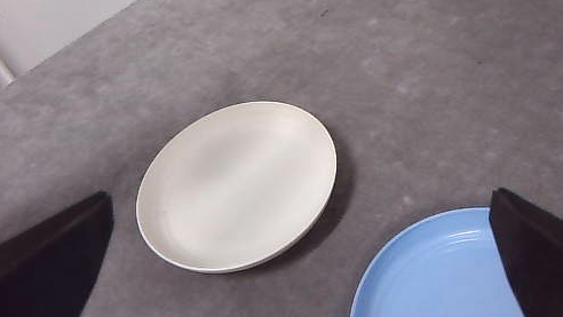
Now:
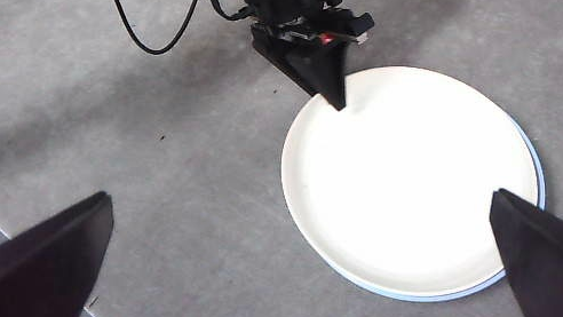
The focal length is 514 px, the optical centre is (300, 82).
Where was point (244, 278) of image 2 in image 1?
out of view
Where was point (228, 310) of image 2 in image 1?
out of view
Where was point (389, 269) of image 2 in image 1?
out of view
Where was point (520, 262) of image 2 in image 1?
on the gripper
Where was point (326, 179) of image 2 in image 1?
out of view
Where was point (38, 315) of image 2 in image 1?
on the gripper
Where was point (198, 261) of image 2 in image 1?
out of view
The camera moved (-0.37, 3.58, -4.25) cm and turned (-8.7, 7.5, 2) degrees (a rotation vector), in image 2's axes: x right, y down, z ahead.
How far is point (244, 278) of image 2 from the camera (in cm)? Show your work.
Same point in image 1: out of view, so can't triangulate
Depth ≈ 41.5 cm
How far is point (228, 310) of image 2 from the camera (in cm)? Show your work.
Same point in image 1: out of view, so can't triangulate
Depth ≈ 40.2 cm
